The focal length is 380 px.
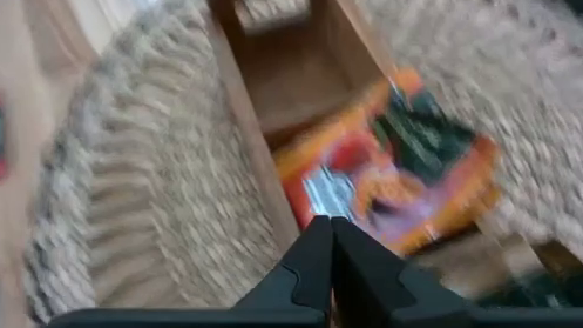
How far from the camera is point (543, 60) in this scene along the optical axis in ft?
0.808

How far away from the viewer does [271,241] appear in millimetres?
192

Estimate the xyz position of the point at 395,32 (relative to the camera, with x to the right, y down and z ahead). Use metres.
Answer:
(0.072, -0.091, 0.261)

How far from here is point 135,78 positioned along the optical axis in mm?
248

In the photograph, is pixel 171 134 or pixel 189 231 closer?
pixel 189 231

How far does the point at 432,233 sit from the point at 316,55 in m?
0.142

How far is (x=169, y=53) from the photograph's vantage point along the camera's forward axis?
25.9 cm

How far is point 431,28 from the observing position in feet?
0.861

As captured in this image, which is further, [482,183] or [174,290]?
[174,290]

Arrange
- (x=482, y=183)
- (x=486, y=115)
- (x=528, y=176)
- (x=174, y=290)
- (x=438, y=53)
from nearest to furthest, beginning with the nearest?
(x=482, y=183)
(x=174, y=290)
(x=528, y=176)
(x=486, y=115)
(x=438, y=53)

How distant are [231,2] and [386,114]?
10.4 cm

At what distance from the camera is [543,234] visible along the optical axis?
0.190 m

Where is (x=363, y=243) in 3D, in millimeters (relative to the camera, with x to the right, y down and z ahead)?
(16, 18, 85)

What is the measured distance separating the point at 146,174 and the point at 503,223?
7.59 inches

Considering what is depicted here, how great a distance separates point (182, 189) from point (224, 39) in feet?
0.271

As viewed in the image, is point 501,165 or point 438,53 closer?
point 501,165

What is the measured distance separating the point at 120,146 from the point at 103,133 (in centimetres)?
1.5

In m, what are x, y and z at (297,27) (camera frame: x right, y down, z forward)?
(0.003, -0.080, 0.224)

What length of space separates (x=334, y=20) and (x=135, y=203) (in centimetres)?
14.8

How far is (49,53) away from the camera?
26.7cm

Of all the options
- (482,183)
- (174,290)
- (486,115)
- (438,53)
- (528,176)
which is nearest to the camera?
(482,183)

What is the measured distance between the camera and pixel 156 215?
7.92 inches

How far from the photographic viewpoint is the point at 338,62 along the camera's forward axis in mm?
222
